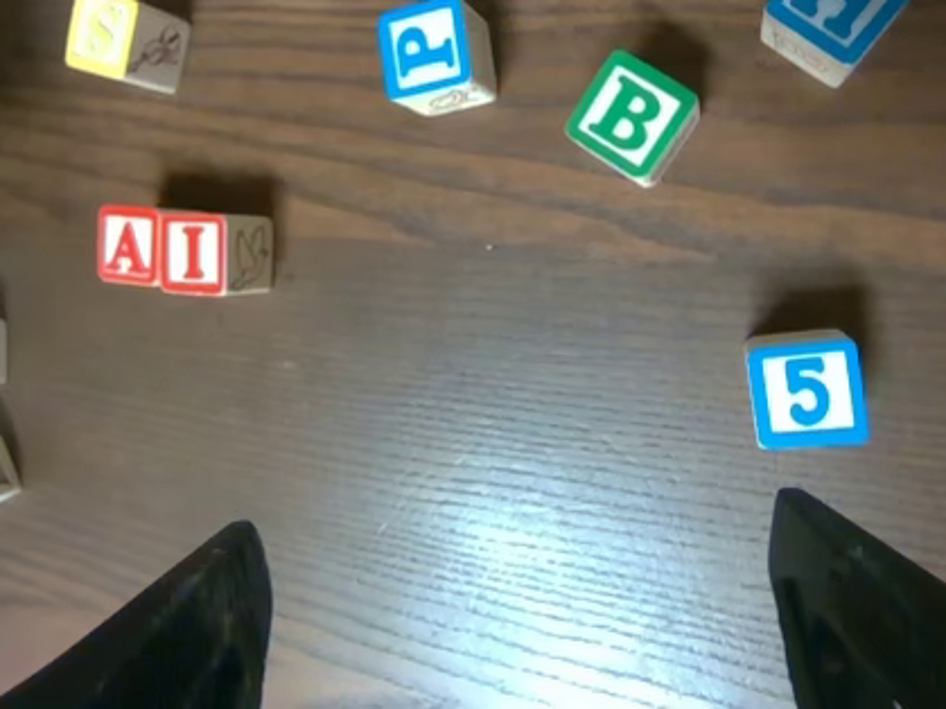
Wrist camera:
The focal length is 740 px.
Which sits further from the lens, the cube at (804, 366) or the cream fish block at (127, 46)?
cream fish block
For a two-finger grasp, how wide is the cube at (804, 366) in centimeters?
3.0
